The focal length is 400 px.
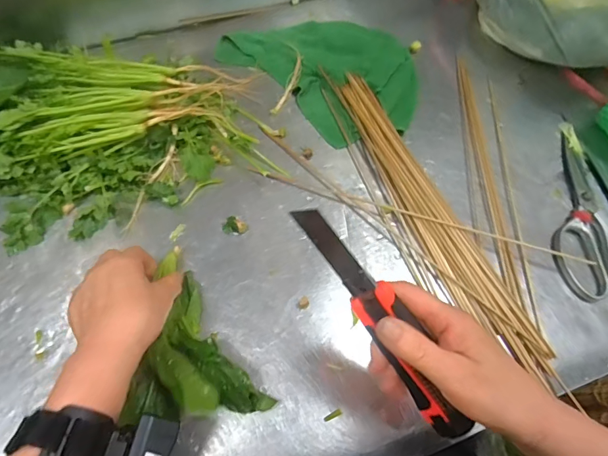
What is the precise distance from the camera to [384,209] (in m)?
0.459

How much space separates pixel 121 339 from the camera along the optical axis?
0.289m

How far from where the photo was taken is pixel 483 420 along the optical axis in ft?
0.804

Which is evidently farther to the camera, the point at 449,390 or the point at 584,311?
the point at 584,311

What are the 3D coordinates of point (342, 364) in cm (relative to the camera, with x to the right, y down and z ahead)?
(3.6, 13.1, 38.2)

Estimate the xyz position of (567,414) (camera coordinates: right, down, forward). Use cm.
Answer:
(16.5, 11.6, 25.2)

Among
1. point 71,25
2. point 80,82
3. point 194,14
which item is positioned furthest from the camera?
point 194,14

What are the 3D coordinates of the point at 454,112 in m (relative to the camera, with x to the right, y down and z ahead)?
(0.199, -0.152, 0.530)

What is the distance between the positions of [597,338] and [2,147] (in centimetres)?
64.4

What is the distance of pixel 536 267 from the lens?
43.7 cm

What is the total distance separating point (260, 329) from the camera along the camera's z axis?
15.62 inches

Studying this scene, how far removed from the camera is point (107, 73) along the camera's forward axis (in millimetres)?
473

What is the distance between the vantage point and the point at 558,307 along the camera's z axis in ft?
1.368

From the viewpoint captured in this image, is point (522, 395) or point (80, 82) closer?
point (522, 395)

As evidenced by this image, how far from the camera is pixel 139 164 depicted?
1.485 ft

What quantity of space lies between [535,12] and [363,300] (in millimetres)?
475

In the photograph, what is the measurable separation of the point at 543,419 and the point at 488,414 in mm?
32

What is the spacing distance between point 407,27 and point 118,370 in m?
0.585

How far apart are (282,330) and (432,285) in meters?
0.164

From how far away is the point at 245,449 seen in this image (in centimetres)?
34.5

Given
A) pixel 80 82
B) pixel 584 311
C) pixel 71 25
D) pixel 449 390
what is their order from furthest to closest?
pixel 71 25
pixel 80 82
pixel 584 311
pixel 449 390

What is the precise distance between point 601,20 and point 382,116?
0.265m

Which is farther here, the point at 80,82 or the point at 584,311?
the point at 80,82
